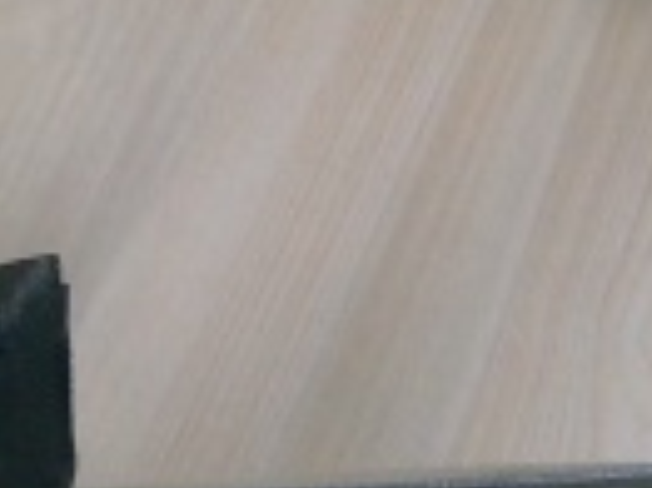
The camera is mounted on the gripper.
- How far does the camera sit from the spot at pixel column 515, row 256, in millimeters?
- 242 millimeters.
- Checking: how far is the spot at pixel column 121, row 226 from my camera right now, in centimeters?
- 23.8 centimeters.
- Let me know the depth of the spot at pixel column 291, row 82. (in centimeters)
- 25.9 centimeters.
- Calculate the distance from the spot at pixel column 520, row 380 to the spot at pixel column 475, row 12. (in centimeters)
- 9.8 centimeters.
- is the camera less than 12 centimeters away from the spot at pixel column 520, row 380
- No.
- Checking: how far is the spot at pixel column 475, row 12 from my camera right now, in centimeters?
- 27.2 centimeters.
